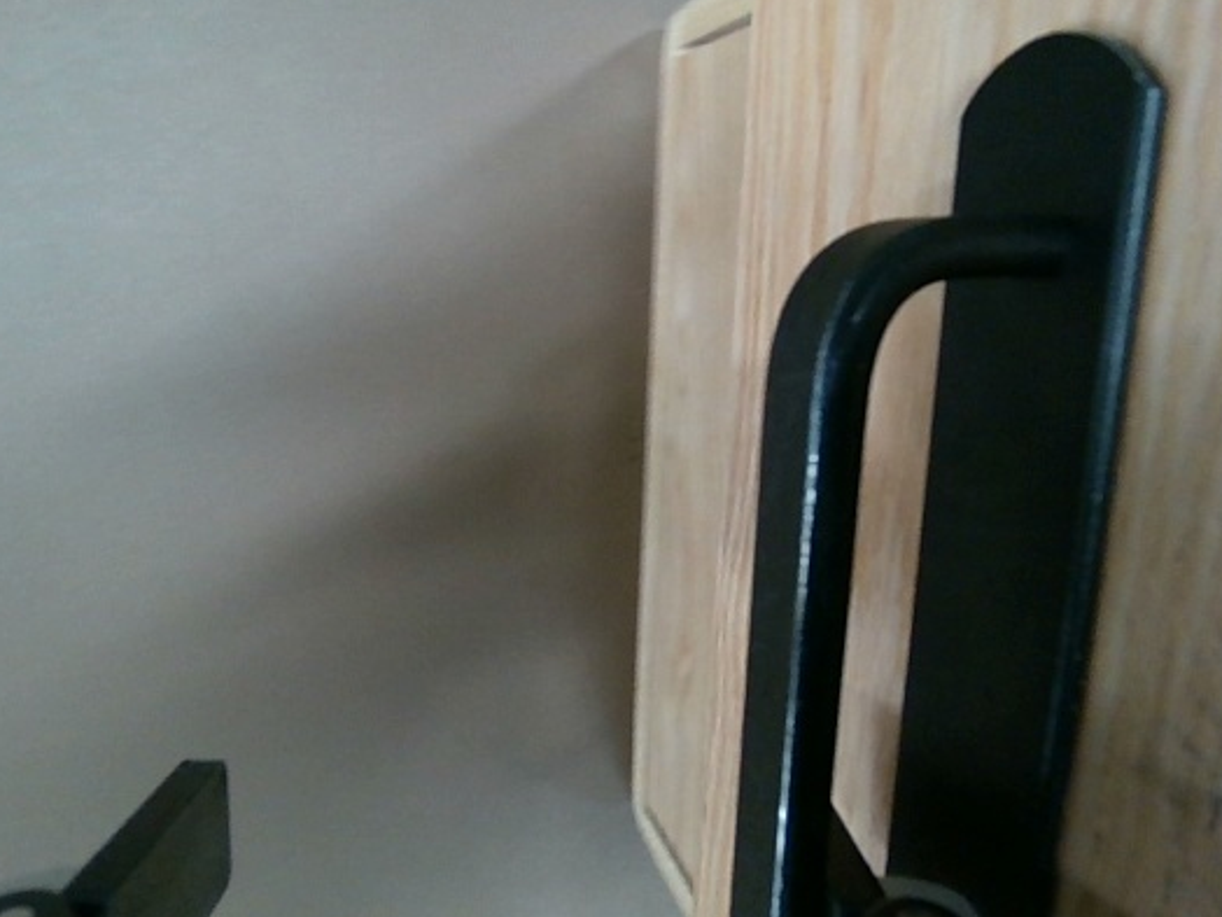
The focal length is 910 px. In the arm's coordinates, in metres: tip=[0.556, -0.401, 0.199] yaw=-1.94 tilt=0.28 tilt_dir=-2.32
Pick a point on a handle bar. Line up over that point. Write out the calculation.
Handle bar: at (791, 619)
Going straight down, the gripper lands at: (386, 453)
Gap right in the picture ≈ 0.023 m
Gap up in the picture ≈ 0.048 m (measured in the arm's xy plane; from this camera angle, the point appears below the landing spot)
Picture right, in the arm's axes = (cos(yaw), sin(yaw)) = (cos(-1.94), sin(-1.94)) = (-0.361, -0.933)
Picture up, in the arm's axes = (-sin(yaw), cos(yaw)) = (0.933, -0.361)
Move = gap right × picture right + gap up × picture up = 0.023 × (-0.361, -0.933) + 0.048 × (0.933, -0.361) = (0.036, -0.039) m
New position = tip + move = (0.556, -0.401) + (0.036, -0.039) = (0.592, -0.440) m
Distance to move = √(0.036² + (-0.039)²) = 0.053 m
Already lined up (within 0.02 m)? 0.053 ≥ 0.02, so no
